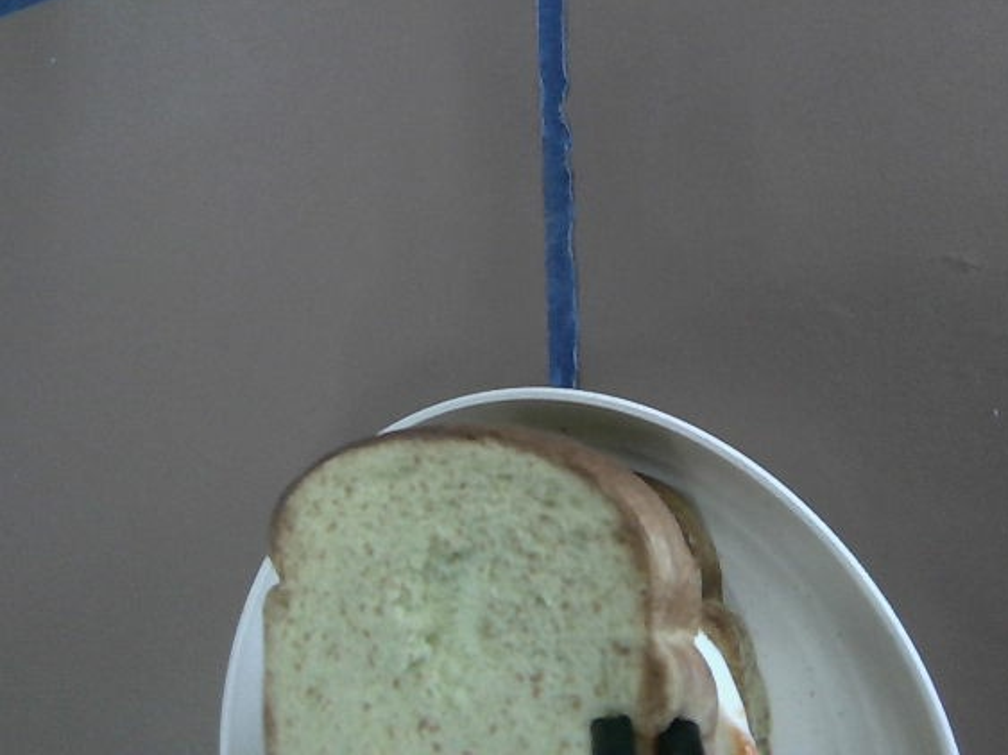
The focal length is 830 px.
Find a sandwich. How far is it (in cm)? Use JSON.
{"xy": [491, 589], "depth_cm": 15.3}
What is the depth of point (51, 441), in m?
0.33
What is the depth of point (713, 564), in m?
0.21
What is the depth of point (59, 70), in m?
0.35
